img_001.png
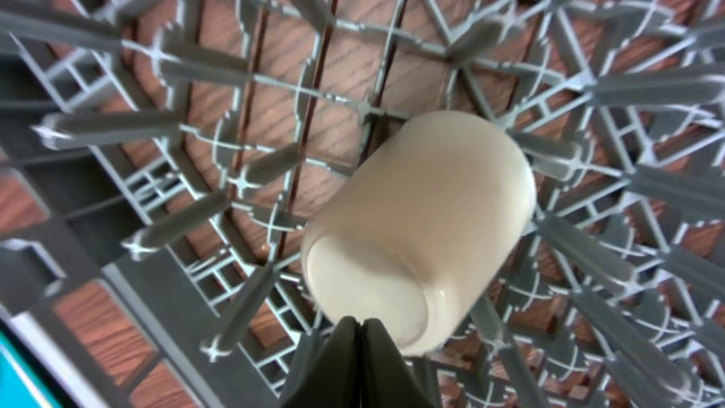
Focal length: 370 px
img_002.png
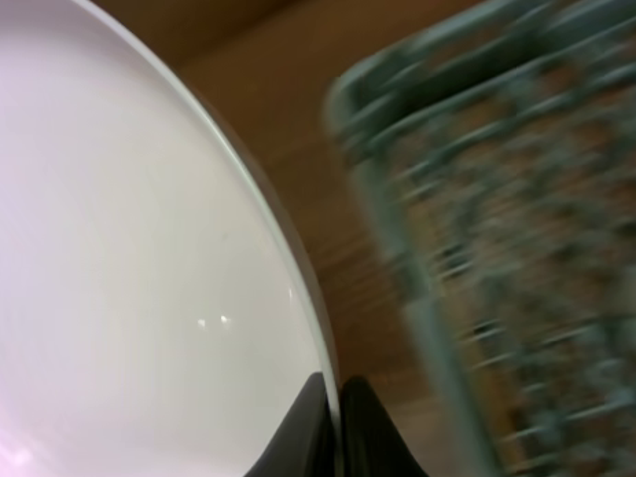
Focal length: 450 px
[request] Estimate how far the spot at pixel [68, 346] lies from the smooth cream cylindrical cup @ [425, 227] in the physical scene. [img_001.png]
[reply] approx. 15.9 centimeters
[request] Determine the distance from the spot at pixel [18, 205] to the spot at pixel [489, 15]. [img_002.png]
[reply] approx. 29.8 centimeters
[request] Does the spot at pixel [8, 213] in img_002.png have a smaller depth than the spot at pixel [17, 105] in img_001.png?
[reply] yep
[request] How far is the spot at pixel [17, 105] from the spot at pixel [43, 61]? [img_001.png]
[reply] approx. 3.4 centimeters
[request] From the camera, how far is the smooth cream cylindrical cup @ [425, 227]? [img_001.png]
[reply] approx. 11.2 centimeters
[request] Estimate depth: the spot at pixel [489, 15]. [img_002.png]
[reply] approx. 29.4 centimeters
